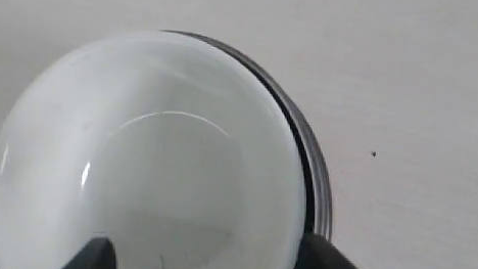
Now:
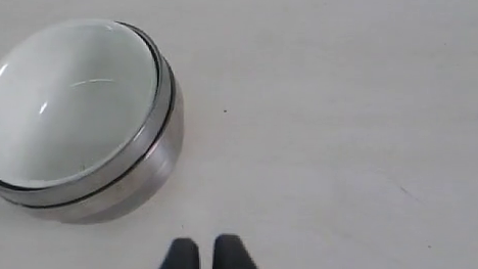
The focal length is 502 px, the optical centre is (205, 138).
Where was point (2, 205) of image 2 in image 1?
hidden
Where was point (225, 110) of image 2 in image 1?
[370, 151]
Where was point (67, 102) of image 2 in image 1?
[126, 129]
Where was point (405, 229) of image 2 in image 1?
out of view
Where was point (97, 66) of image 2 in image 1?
[175, 91]
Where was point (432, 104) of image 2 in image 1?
out of view
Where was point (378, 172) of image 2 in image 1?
out of view
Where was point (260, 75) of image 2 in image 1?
[435, 91]
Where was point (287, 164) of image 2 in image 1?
out of view
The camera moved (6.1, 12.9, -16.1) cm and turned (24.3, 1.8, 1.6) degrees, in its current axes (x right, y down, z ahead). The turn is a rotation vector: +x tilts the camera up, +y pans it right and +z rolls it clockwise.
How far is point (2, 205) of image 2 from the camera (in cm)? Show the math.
Same point in image 1: hidden, so can't triangulate
Depth ~ 40.5 cm
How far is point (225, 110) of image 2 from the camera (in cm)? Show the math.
Same point in image 1: (370, 151)
Lens distortion: small
With the camera's turn undone = (370, 151) rotated by (-24.3, -1.8, -1.6) degrees = (373, 374)
Disparity in y = 374 - 110 = 264 px
Pixels from centre = 374 - 138 = 236 px
Depth = (focal length * move down - pixels from centre * move ahead) / disparity = (502 * 12.9 - 236 * (-16.1)) / 264 = (6475.8 - (-3799.6)) / 264 = 10275.4 / 264 = 38.9 cm
